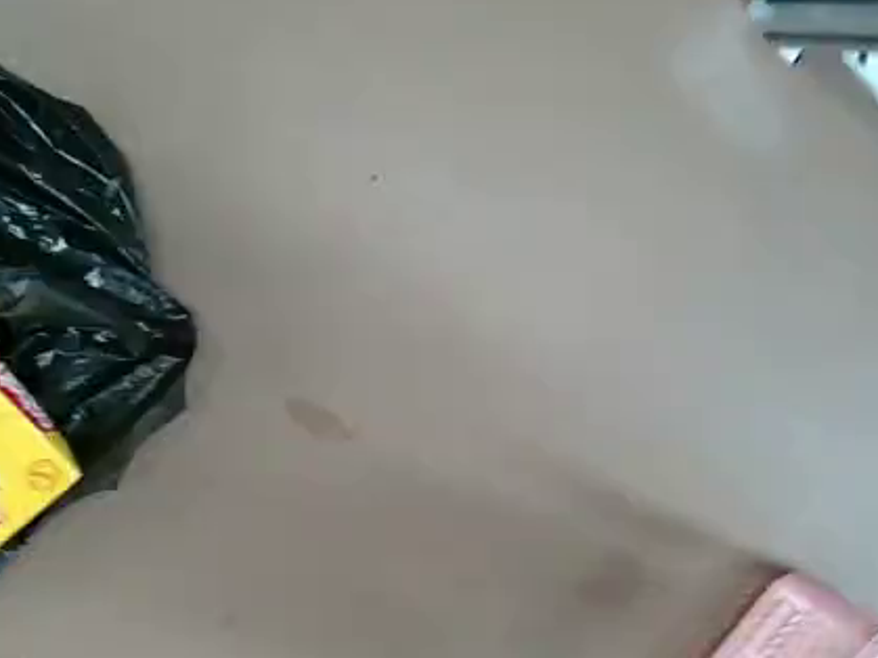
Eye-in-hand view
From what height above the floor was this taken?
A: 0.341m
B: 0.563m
B
